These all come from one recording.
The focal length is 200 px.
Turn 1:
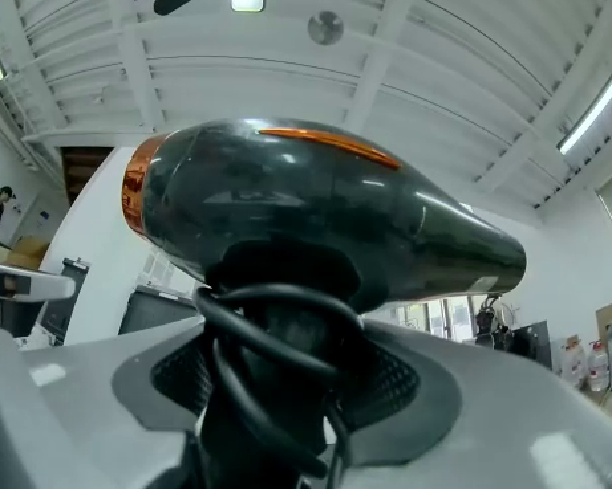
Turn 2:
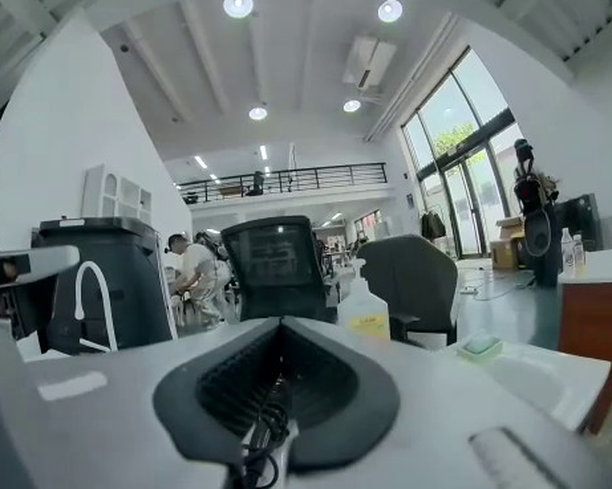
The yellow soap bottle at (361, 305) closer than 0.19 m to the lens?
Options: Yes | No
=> No
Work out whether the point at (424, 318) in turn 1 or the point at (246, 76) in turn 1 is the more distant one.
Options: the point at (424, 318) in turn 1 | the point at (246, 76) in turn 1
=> the point at (424, 318) in turn 1
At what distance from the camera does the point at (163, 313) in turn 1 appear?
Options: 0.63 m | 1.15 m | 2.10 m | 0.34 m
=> 1.15 m
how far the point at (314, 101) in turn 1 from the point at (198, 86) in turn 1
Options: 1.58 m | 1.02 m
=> 1.02 m
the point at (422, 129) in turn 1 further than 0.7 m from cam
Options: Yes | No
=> Yes
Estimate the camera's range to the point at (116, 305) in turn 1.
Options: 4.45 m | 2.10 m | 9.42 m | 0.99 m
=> 0.99 m
